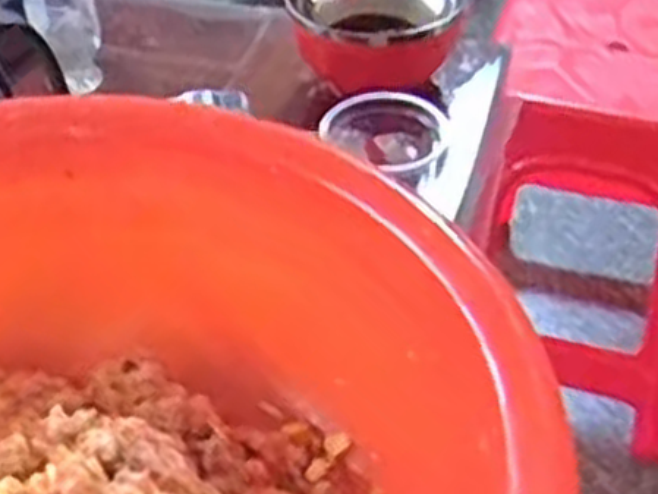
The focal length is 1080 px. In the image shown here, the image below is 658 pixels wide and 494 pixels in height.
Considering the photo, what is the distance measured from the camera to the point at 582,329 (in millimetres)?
1671

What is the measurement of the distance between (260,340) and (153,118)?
123 millimetres

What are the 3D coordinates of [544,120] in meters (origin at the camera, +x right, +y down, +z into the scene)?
(0.244, -0.142, 1.231)

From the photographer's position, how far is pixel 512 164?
1275mm

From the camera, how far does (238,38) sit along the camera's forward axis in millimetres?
822

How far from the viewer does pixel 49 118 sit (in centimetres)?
52.5

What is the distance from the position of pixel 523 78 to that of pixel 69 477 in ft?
2.999

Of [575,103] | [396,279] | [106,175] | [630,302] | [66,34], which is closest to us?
[396,279]

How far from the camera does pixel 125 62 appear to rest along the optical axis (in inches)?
31.93

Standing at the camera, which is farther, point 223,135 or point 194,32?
point 194,32

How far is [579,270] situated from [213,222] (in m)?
1.264

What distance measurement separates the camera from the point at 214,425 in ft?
1.649

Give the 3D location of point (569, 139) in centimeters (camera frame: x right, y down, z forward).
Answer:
(27.3, -12.1, 123.7)

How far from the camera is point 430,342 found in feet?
1.502

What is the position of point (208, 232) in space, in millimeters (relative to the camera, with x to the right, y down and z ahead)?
(-59, -7, 533)

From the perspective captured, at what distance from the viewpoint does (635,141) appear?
1.217m

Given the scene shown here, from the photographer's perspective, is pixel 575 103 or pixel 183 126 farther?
pixel 575 103

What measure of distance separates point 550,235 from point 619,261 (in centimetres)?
12.8

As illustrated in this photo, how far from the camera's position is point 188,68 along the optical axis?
2.663 ft

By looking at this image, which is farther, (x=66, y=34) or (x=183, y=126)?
(x=66, y=34)

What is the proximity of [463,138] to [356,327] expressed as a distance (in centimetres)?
34.6

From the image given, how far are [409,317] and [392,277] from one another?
20 mm

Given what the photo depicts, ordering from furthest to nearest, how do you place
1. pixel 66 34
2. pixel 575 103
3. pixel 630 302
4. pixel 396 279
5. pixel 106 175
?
1. pixel 630 302
2. pixel 575 103
3. pixel 66 34
4. pixel 106 175
5. pixel 396 279
